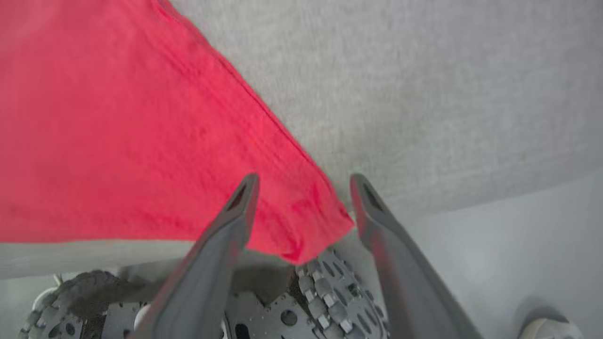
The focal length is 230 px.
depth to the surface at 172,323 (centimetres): 4.9
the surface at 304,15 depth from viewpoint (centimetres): 11.2
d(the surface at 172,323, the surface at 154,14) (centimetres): 15.1
